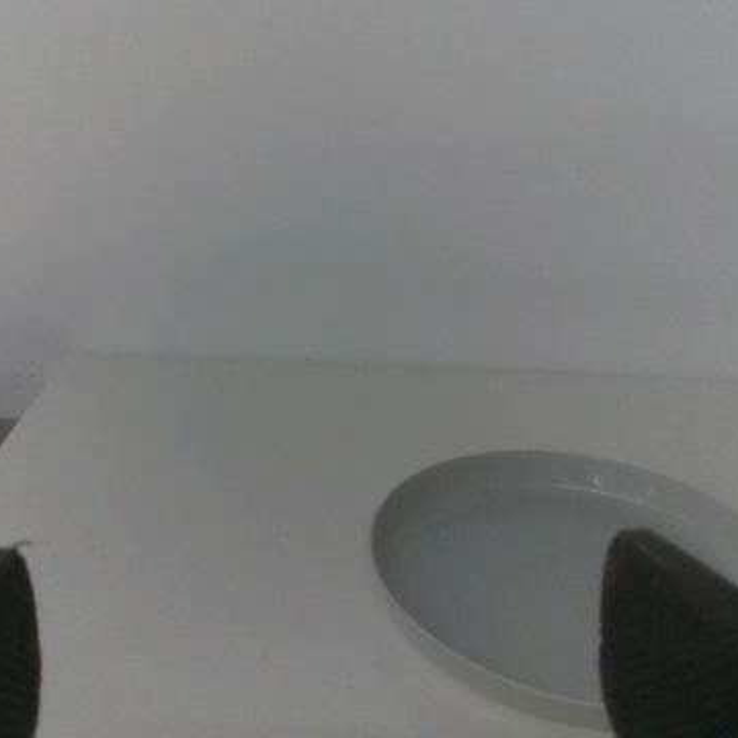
Measured along the approach axis, the fingertips are short of the grey bowl located at (577, 575) by 0.276 metres.
To reach the grey bowl located at (577, 575), the hand has to go right.
